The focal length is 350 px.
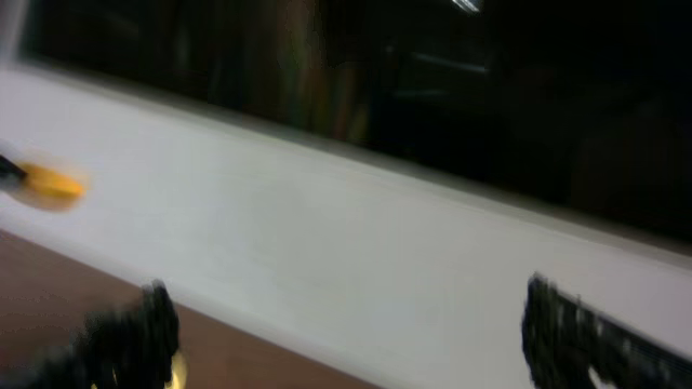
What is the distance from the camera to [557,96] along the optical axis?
0.610 metres

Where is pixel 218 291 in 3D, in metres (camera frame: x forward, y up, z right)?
(0.696, -0.197, -0.246)

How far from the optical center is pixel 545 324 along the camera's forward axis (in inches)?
3.13

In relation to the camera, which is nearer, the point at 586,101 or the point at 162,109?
the point at 586,101

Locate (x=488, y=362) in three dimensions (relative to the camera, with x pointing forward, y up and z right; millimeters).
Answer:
(611, -298, 255)

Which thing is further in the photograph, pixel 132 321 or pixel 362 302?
pixel 362 302

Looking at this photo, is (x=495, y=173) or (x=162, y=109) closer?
(x=495, y=173)

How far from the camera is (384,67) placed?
2.164 ft

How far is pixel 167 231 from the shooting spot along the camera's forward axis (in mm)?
720

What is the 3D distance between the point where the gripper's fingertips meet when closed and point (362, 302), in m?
0.579

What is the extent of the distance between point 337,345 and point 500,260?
332 mm

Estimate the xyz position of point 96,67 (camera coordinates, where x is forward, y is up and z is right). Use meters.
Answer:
(0.780, 0.281, -0.552)

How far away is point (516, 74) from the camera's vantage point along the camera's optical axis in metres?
0.621

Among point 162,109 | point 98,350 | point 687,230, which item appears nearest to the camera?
point 98,350

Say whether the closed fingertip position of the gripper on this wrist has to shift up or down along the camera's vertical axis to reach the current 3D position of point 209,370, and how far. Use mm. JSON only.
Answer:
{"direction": "down", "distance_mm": 238}

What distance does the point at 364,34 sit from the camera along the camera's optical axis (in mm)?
667

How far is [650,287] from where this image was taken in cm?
56.6

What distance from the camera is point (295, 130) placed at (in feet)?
2.249

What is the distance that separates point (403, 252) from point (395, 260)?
2.2 cm

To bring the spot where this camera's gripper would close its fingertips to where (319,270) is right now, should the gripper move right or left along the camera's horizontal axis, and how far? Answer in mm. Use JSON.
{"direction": "left", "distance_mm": 43}

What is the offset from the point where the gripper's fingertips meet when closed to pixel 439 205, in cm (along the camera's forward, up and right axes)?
(53.6, 1.1, 17.4)

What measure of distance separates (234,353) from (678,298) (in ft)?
2.399

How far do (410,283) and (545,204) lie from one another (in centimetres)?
27.4

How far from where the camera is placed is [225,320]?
0.693m

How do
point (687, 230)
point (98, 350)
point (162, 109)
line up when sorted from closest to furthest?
point (98, 350)
point (687, 230)
point (162, 109)

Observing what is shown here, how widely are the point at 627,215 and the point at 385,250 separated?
1.348 ft

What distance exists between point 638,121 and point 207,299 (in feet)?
2.785
